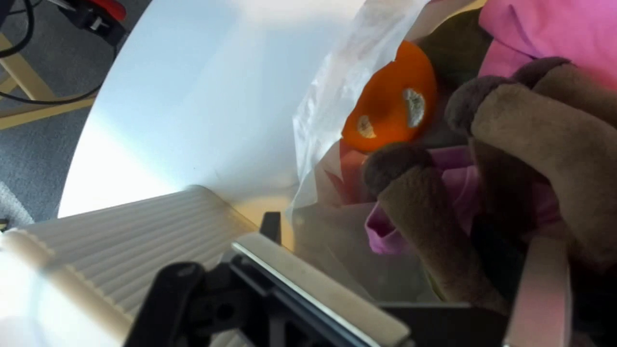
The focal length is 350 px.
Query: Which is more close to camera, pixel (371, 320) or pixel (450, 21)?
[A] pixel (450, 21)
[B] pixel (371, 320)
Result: [B]
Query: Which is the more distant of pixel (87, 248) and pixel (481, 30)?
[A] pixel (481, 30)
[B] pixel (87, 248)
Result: [A]
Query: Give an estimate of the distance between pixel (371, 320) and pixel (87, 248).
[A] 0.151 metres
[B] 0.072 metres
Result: [A]
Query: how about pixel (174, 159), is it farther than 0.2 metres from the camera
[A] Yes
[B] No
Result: [A]
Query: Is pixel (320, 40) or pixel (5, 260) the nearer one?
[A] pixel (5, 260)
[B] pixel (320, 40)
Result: [A]
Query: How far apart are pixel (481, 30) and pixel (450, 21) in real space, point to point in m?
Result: 0.023 metres
